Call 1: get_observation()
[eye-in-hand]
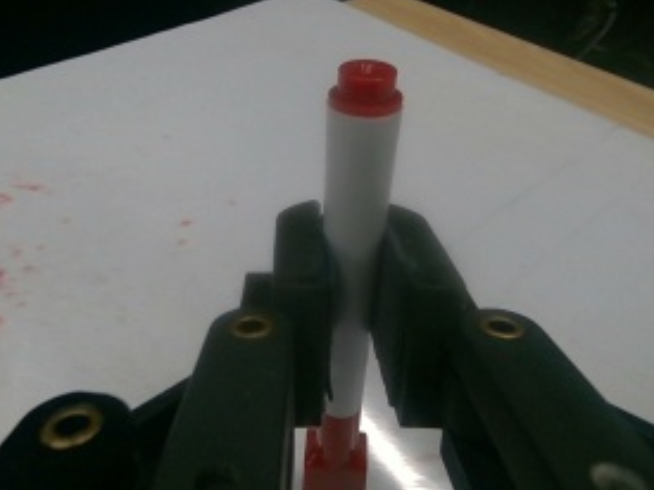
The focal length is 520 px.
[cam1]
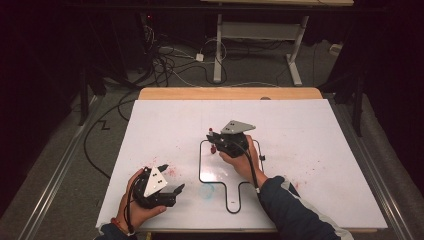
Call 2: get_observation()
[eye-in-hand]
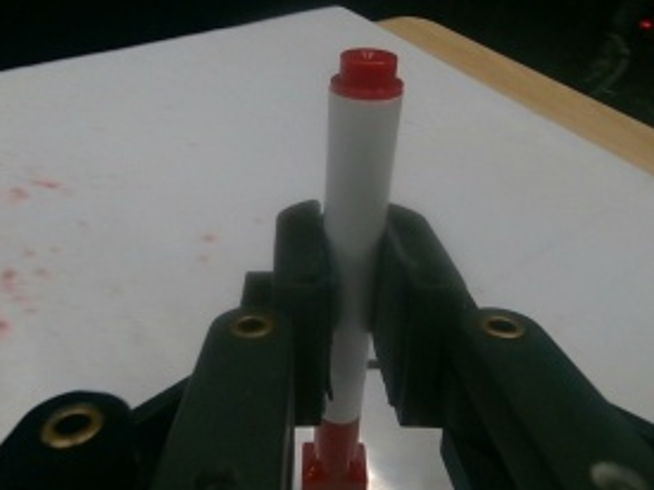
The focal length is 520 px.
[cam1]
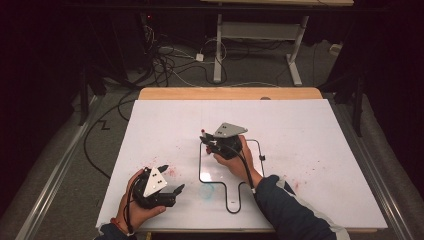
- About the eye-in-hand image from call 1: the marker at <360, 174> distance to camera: 8.2 cm.
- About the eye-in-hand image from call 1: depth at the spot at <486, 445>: 6.8 cm.
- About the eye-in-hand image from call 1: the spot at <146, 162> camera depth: 25.6 cm.
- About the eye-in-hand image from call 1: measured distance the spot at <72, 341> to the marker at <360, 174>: 14.5 cm.
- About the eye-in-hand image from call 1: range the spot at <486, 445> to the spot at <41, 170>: 25.1 cm.
